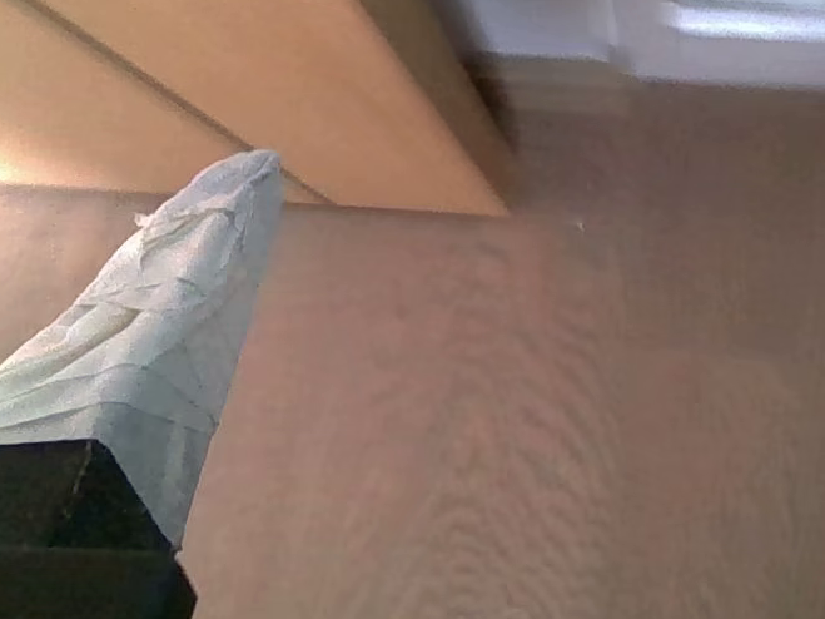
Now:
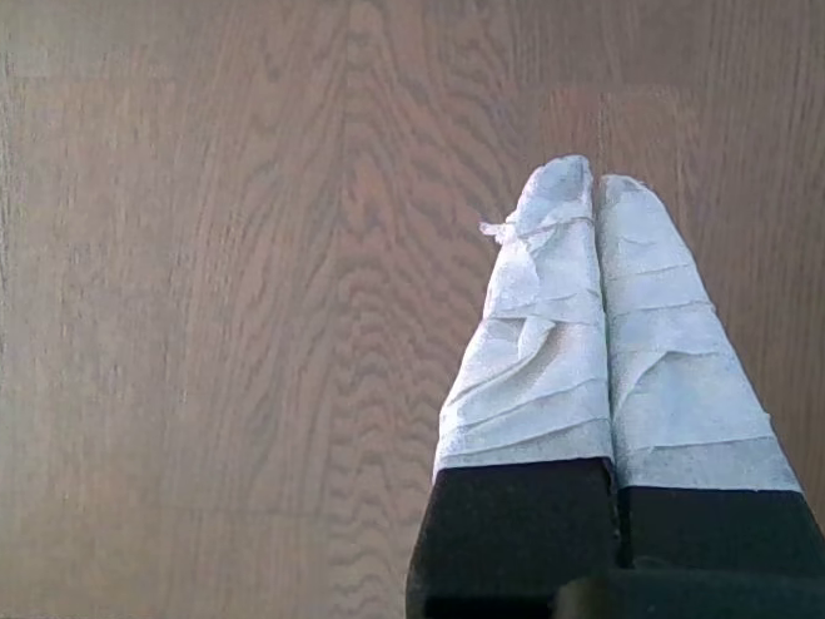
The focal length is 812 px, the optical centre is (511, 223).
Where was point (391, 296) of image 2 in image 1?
[486, 539]
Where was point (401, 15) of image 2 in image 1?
[522, 270]
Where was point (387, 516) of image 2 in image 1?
out of view
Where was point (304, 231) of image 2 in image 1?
[412, 464]
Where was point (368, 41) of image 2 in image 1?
[490, 291]
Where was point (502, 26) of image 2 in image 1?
[614, 289]
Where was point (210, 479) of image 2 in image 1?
out of view
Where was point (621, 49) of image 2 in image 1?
[726, 320]
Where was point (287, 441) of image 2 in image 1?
out of view
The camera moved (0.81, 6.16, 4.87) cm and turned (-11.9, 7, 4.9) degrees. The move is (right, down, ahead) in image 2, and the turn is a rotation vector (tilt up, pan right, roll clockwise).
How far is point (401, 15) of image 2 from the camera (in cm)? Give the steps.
In image 1: (522, 270)
Lens distortion: small
Corrected for the turn = (522, 270) rotated by (11.9, -7, -4.9) degrees = (419, 103)
Parallax in y = 103 - 15 = 88 px
Pixels from centre = 103 - 223 = -120 px
Depth = (focal length × move down - pixels from centre × move ahead) / parallax = (812 × 6.16 - (-120) × 4.87) / 88 = (5001.92 - (-584.4)) / 88 = 5586.32 / 88 = 63.5 cm
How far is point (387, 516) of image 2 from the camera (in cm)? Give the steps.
In image 1: out of view, so can't triangulate
Estimated depth ≈ 60.8 cm
